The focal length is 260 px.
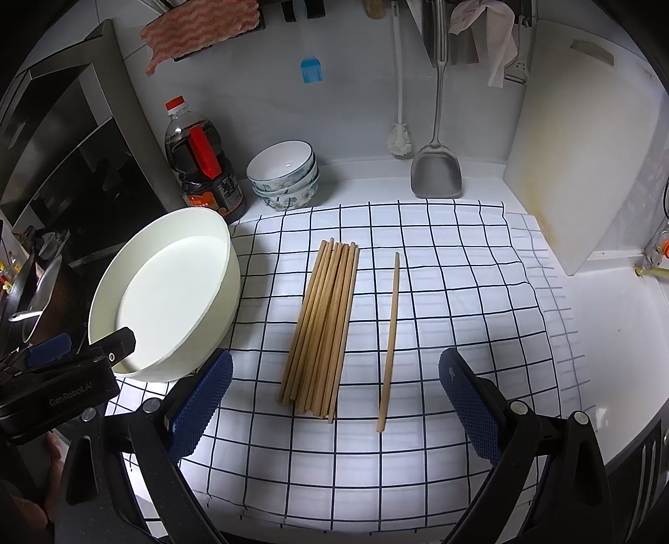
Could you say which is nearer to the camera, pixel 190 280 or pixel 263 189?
pixel 190 280

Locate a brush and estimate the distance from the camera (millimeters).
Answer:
(401,139), 398 millimeters

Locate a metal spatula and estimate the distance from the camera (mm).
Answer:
[436, 166], 368 mm

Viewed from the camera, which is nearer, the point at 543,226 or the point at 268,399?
the point at 268,399

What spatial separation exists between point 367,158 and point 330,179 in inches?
3.32

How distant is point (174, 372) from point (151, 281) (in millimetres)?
202

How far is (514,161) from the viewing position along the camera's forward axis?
0.39 metres

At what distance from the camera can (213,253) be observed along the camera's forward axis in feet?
1.23

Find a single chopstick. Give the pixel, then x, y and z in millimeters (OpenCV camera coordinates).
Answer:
(392,339), at (66, 62, 290)

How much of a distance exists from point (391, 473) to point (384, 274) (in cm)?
24.8

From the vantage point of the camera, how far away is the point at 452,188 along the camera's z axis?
1.274ft

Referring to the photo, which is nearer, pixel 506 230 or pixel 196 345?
pixel 196 345

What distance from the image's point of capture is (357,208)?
39.5cm

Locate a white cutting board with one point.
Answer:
(584, 146)

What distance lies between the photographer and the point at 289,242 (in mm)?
392

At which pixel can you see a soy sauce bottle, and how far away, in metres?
(200,166), 0.349 metres

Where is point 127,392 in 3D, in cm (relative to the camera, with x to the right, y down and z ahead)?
(-31.8, 16.3, 26.9)

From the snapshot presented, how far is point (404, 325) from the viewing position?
11.80 inches

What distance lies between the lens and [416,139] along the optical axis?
40.5 cm

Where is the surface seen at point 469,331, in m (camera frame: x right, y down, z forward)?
(0.164, 0.056, 0.283)

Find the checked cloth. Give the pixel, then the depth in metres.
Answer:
(440, 293), 0.317 metres

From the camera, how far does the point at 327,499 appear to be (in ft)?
0.64

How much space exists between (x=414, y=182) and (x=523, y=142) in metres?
0.26
